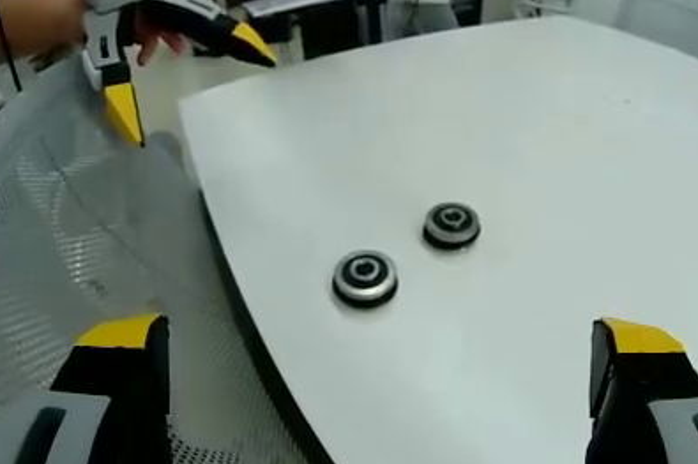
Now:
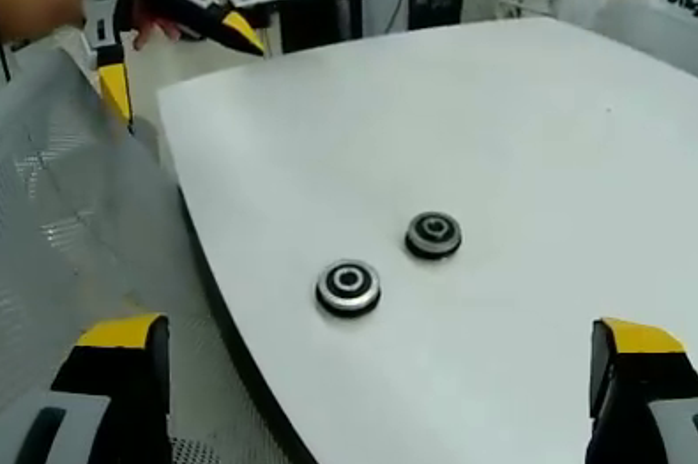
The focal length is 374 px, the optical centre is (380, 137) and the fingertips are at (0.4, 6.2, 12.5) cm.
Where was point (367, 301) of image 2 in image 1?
[383, 291]
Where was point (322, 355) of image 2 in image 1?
[338, 347]
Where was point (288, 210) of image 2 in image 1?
[307, 208]
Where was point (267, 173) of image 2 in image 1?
[287, 174]
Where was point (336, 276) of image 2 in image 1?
[353, 266]
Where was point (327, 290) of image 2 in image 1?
[344, 281]
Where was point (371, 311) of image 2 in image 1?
[388, 301]
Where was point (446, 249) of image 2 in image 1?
[464, 239]
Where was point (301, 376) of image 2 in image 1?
[315, 368]
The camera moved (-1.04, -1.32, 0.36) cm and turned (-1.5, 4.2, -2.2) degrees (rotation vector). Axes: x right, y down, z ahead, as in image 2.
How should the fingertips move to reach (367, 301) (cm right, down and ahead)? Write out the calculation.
In image 1: (383, 291)
Lens distortion: too large to triangulate
Estimated depth ≈ 22.7 cm
Right of the camera ≈ -0.9 cm
Down from the camera ≈ 10.7 cm
Offset = (right, down, depth) - fingertips = (-0.9, 10.7, 22.7) - (0.4, 6.2, 12.5) = (-1.3, 4.5, 10.2) cm
Would the fingertips close on that exact spot? no
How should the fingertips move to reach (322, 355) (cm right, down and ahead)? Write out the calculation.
In image 1: (338, 347)
Lens distortion: too large to triangulate
Estimated depth ≈ 20.6 cm
Right of the camera ≈ -3.7 cm
Down from the camera ≈ 13.8 cm
Offset = (right, down, depth) - fingertips = (-3.7, 13.8, 20.6) - (0.4, 6.2, 12.5) = (-4.1, 7.6, 8.1) cm
Would the fingertips close on that exact spot? no
